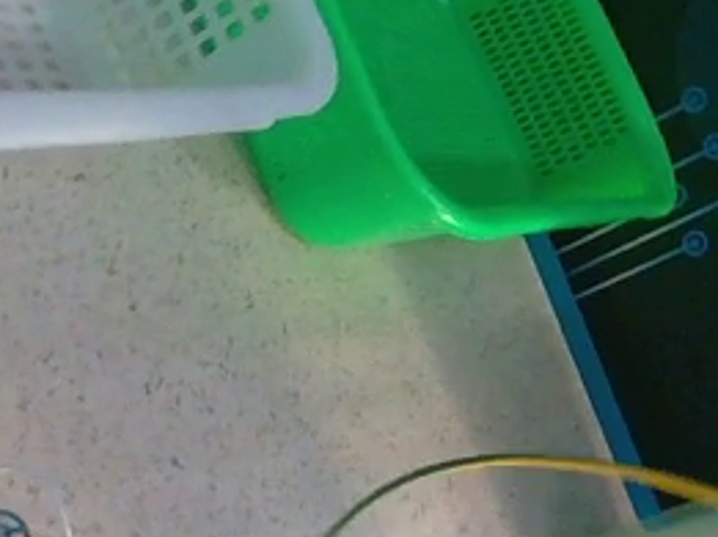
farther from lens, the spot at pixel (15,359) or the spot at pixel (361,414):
spot at pixel (361,414)
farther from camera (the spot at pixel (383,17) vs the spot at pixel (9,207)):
spot at pixel (383,17)
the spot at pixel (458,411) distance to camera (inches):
23.9
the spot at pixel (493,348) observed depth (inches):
26.3
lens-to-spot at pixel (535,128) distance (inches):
31.3
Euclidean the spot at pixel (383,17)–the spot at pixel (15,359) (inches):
16.4
